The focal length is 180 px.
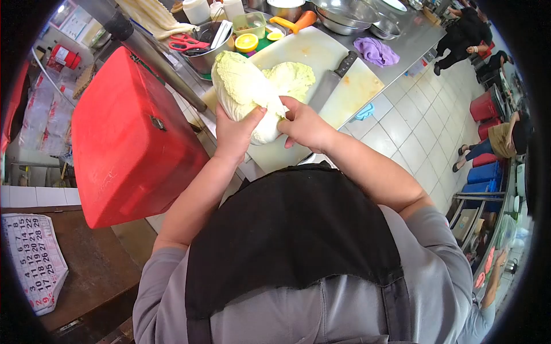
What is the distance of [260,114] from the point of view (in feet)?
0.966

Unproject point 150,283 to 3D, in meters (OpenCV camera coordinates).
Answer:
(-0.165, 0.148, 0.169)

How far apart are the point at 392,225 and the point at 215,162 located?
0.292 m

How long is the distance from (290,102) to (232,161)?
0.531 feet

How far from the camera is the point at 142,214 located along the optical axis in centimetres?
60.0

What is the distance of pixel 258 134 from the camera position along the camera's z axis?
0.326 m

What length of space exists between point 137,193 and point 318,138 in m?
0.549

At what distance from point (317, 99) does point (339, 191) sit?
297mm

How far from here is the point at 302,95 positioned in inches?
17.29

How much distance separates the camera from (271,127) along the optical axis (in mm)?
324

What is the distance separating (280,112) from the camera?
313 mm

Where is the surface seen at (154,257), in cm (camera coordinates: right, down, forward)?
(-18.4, 13.0, 21.6)

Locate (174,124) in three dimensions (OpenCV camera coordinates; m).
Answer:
(-0.379, -0.207, 0.615)

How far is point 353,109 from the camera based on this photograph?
1.454 ft

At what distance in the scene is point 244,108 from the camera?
0.296 metres

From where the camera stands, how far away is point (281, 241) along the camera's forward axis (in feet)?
0.596
